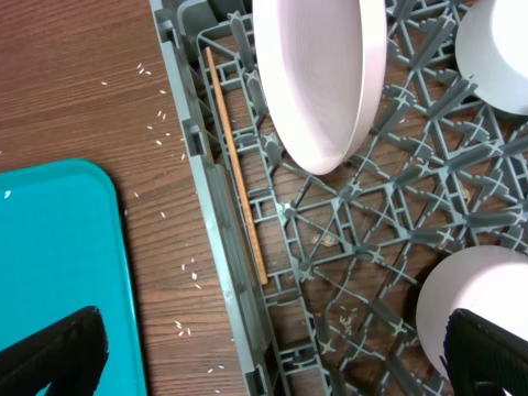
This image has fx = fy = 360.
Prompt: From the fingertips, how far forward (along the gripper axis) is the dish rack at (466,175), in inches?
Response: 9.3

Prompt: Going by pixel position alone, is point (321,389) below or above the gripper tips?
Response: below

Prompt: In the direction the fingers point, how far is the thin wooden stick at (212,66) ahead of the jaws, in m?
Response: 0.305

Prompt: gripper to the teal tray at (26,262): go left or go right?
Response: left

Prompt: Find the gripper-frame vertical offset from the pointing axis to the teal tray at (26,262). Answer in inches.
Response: 5.8 down

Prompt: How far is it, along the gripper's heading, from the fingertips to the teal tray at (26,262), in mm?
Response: 237

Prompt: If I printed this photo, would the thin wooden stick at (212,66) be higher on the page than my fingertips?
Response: yes

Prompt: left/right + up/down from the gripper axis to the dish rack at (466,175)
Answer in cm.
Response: 17.6 right and 4.7 down

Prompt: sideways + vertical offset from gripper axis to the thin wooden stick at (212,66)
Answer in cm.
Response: 6.3 left and 4.2 up

